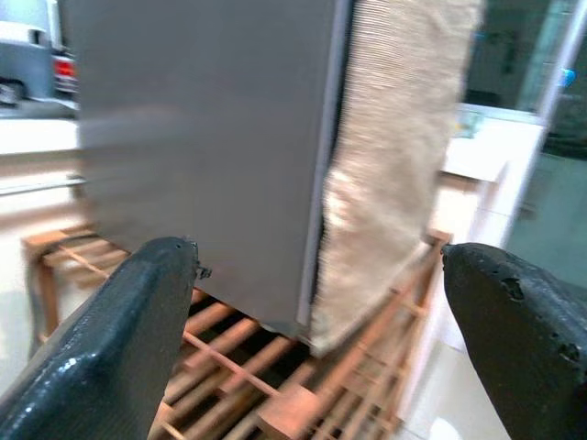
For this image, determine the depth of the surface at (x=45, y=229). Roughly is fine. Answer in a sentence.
The camera is separated from the surface at (x=45, y=229) by 58 centimetres.

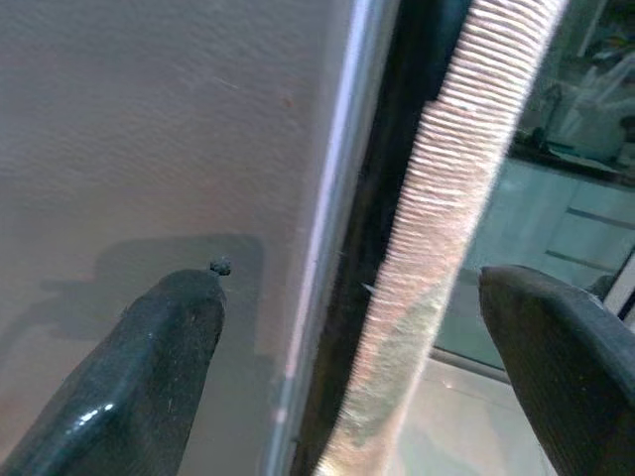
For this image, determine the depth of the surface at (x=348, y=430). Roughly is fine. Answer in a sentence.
The camera is separated from the surface at (x=348, y=430) by 14 centimetres.

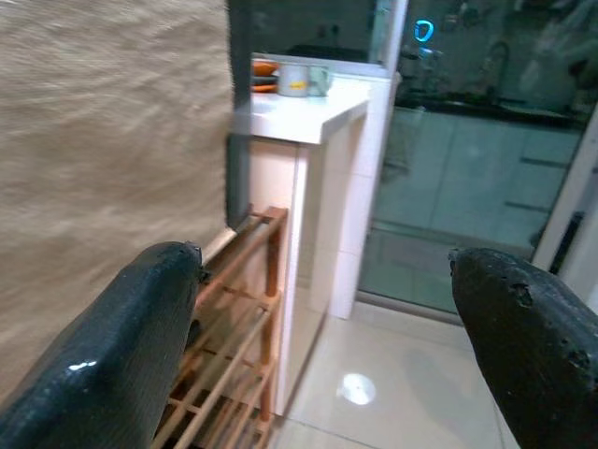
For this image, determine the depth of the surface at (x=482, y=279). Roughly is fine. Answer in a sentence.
The camera is separated from the surface at (x=482, y=279) by 8 centimetres.

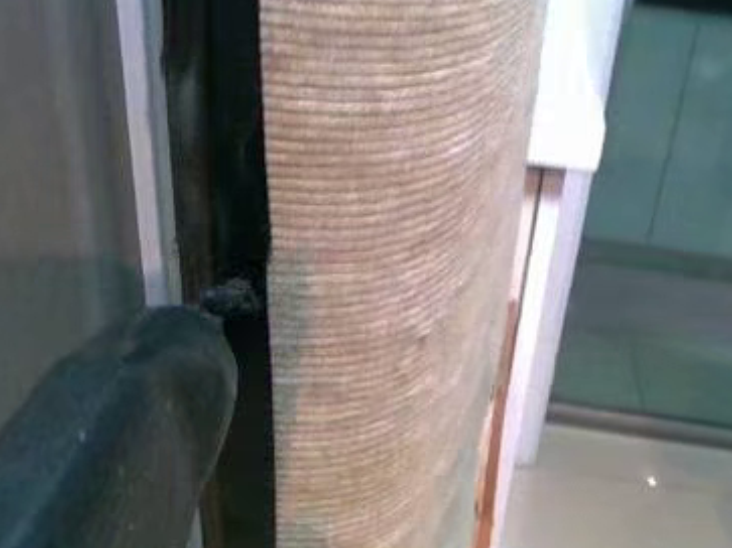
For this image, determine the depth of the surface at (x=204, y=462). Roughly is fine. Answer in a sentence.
The camera is separated from the surface at (x=204, y=462) by 9 centimetres.

